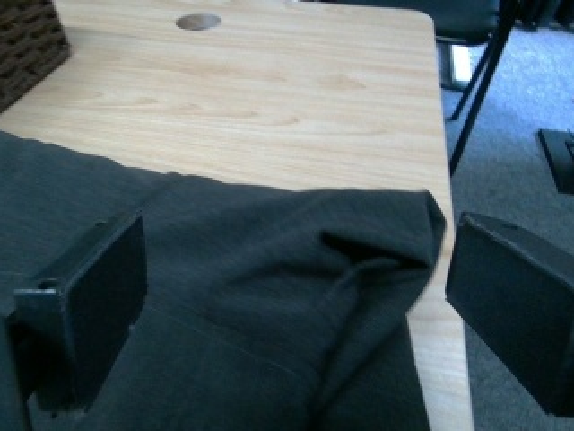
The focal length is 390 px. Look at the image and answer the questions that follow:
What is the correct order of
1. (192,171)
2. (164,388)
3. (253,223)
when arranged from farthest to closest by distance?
(192,171)
(253,223)
(164,388)

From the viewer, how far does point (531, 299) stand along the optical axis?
0.240ft

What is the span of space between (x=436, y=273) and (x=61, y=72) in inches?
13.74

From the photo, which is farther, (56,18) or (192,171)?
(56,18)

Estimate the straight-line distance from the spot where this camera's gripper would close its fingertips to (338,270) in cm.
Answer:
3.8

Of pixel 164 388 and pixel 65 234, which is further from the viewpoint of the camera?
pixel 65 234

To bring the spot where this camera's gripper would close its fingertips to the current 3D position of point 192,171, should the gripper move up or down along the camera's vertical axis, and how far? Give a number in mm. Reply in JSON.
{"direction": "up", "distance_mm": 35}

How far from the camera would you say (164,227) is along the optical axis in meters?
0.170

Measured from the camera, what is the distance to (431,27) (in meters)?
0.420

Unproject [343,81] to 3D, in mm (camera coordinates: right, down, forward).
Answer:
(47, -114, 335)

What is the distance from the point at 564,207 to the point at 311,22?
98.4cm

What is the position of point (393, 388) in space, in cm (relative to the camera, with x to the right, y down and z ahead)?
(3.6, 5.8, 13.4)

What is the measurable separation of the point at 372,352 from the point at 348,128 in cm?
18.8

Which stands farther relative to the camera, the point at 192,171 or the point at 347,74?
the point at 347,74

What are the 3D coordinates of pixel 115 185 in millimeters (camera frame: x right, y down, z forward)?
(-86, -15, 190)

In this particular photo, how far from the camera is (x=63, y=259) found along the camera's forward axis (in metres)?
0.068

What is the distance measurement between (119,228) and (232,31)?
379 mm

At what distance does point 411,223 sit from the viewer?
5.96 inches

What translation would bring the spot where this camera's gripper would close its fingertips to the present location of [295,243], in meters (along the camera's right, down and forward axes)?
(0.003, 0.004, 0.037)

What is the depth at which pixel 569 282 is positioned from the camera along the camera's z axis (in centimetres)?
6.6

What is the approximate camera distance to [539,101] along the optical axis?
4.729 feet

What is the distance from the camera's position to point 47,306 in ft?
0.190

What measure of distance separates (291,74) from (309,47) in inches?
2.19

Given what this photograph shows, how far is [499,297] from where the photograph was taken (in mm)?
81

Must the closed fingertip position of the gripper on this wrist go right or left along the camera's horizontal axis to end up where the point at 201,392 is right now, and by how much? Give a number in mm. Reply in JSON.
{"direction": "left", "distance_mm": 28}

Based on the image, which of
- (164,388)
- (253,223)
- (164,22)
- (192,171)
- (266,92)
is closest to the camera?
(164,388)

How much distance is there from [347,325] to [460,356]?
0.068m
